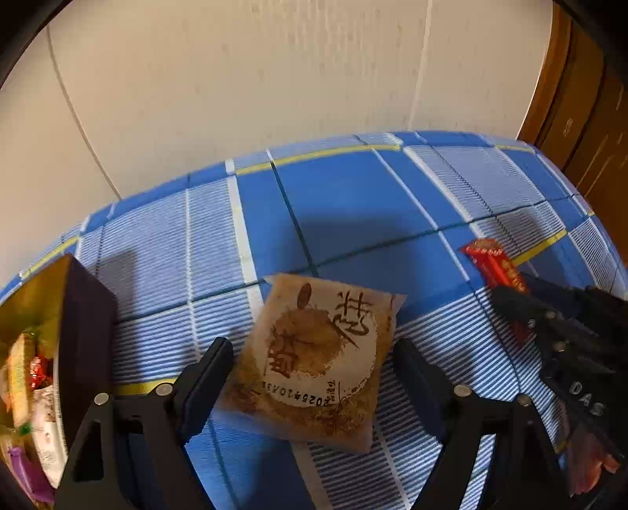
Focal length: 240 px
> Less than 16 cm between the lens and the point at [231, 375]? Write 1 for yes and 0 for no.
1
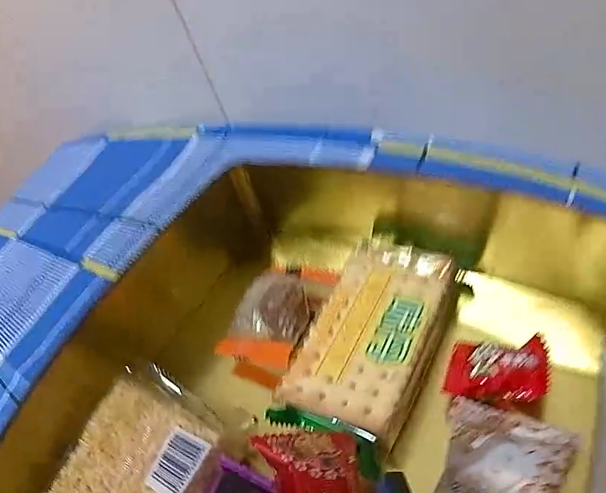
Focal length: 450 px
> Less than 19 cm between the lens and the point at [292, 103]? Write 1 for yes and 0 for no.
0
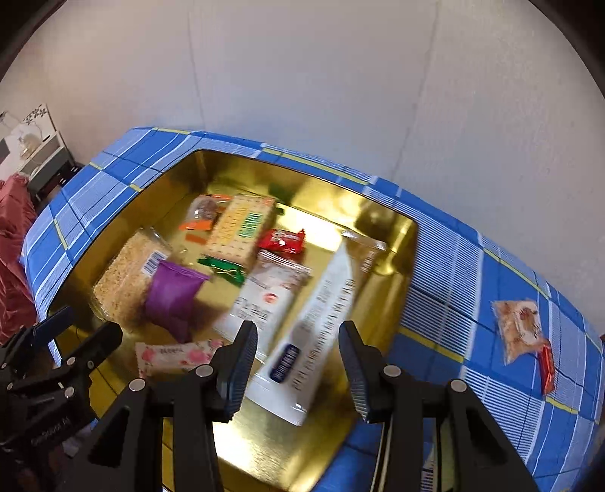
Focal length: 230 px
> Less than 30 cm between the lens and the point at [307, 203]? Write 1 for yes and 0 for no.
1
